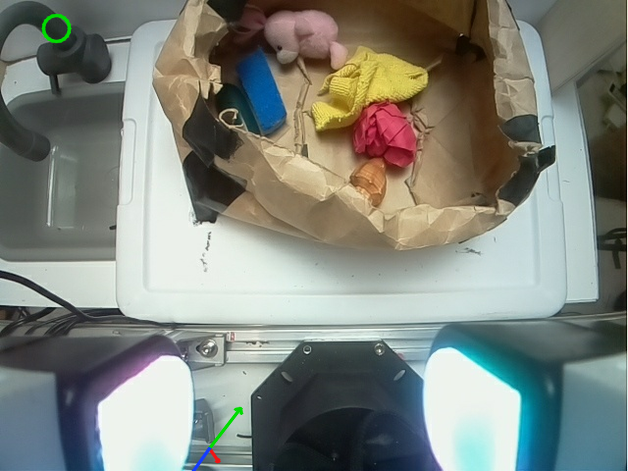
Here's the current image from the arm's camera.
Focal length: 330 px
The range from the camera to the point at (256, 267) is 0.285 m.
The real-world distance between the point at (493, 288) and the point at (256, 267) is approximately 0.210 m.
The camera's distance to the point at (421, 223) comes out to 0.197 m.
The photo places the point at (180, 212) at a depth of 0.292 m.
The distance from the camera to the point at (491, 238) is 0.283 m.
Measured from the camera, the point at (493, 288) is 0.280 m away.
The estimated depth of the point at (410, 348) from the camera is 0.281 m.
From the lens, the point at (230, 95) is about 0.288 m away.
